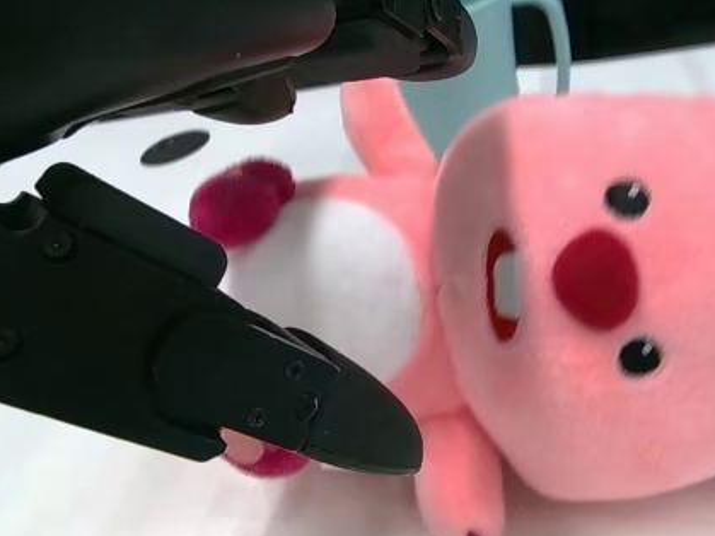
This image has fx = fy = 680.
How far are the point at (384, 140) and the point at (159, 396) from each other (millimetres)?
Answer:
154 mm
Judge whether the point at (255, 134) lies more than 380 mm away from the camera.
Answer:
Yes
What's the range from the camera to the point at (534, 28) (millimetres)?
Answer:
857 mm
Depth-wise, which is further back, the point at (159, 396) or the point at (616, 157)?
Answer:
The point at (616, 157)
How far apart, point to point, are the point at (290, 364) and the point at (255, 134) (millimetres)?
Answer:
467 mm
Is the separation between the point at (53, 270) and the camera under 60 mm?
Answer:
No
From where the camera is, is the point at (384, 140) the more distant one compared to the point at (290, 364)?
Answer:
Yes
